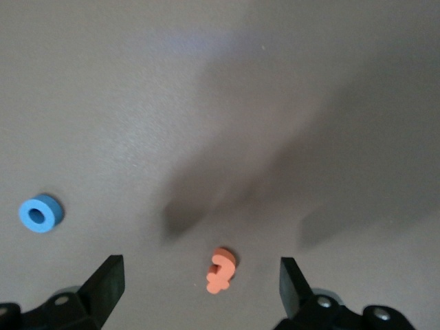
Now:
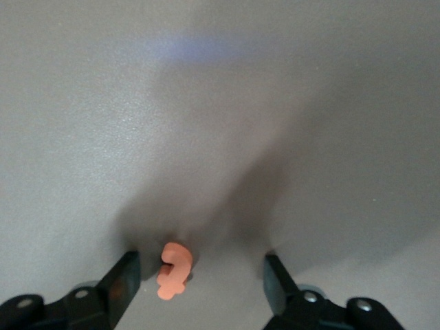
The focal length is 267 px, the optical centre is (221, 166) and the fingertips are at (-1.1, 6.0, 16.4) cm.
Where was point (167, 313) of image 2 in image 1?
[212, 304]
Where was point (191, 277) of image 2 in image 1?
[234, 276]
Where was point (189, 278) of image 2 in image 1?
[233, 277]
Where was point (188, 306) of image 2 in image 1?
[230, 299]
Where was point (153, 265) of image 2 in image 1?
[203, 265]
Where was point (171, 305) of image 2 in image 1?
[218, 298]
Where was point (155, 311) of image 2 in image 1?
[204, 303]
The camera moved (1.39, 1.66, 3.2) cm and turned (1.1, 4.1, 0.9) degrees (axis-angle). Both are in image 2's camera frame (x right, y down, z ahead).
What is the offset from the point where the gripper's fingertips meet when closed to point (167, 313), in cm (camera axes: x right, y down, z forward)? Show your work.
Same point in image 1: (212, 304)
Lens distortion: small
Corrected for the turn = (212, 304) rotated by (-1.1, -4.1, -0.9) degrees = (195, 312)
Shift in x = 195 − 167 = 28 px
Pixels from centre = 195 − 221 = -26 px
Depth = (focal length × move right − pixels from centre × move ahead) ÷ shift = (267 × 1.39 − (-26) × 3.2) ÷ 28 = (371.13 − (-83.2)) ÷ 28 = 454.33 ÷ 28 = 16.2 cm
Right of the camera ≈ -3.3 cm
Down from the camera ≈ 9.1 cm
From the fingertips = (right, down, depth) − fingertips = (-3.3, 9.1, 16.2) − (-1.1, 6.0, 16.4) = (-2.2, 3.1, -0.2) cm
Between the fingers? no
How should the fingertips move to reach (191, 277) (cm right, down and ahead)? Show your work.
Same point in image 1: (234, 276)
Lens distortion: small
Corrected for the turn = (234, 276) rotated by (-1.1, -4.1, -0.9) degrees = (217, 282)
Shift in x = 217 − 191 = 26 px
Pixels from centre = 217 − 221 = -4 px
Depth = (focal length × move right − pixels from centre × move ahead) ÷ shift = (267 × 1.39 − (-4) × 3.2) ÷ 26 = (371.13 − (-12.8)) ÷ 26 = 383.93 ÷ 26 = 14.8 cm
Right of the camera = (x − centre x) × depth ÷ focal length = (191 − 221) × 14.8 ÷ 267 = -1.7 cm
Down from the camera = (y − centre y) × depth ÷ focal length = (277 − 166) × 14.8 ÷ 267 = 6.2 cm
From the fingertips = (right, down, depth) − fingertips = (-1.7, 6.2, 14.8) − (-1.1, 6.0, 16.4) = (-0.6, 0.2, -1.6) cm
Between the fingers? yes
